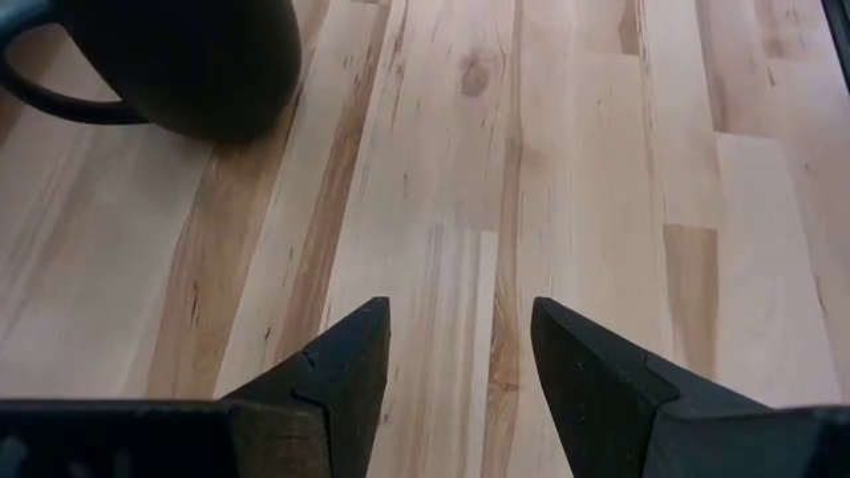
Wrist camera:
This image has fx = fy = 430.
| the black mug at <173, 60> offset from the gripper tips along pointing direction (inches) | 4.4 |
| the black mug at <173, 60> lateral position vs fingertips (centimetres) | 12.5 to the left |
